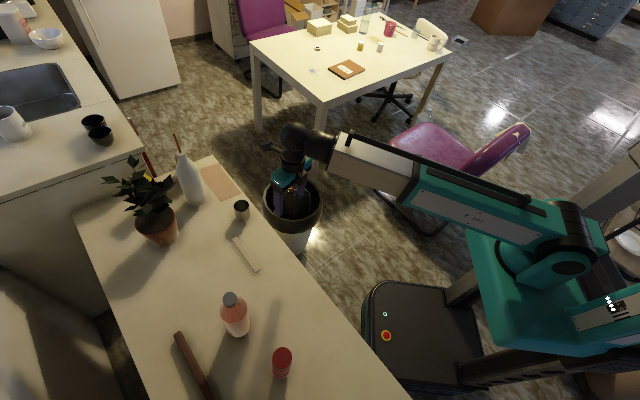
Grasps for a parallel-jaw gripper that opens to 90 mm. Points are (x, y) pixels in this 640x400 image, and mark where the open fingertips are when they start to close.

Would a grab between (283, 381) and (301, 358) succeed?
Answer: No

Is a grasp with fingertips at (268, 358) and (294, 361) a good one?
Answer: Yes

